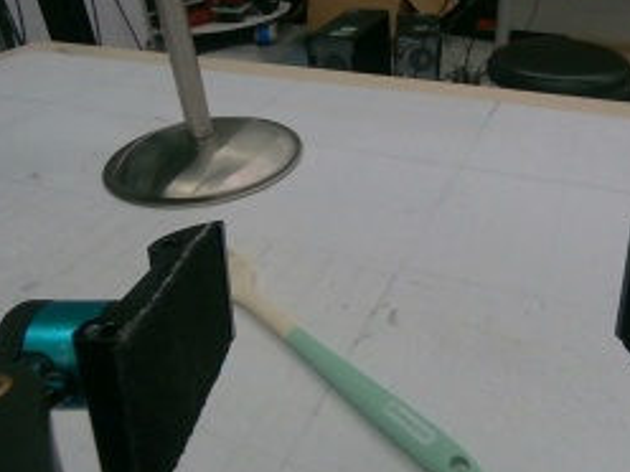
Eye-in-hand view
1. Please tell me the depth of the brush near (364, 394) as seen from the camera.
23.0 centimeters.
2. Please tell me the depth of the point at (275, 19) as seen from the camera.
326.3 centimeters.
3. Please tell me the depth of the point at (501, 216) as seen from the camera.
33.2 centimeters.
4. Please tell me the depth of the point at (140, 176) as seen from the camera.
40.2 centimeters.
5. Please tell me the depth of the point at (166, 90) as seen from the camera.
57.2 centimeters.
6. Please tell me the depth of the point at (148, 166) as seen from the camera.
41.0 centimeters.
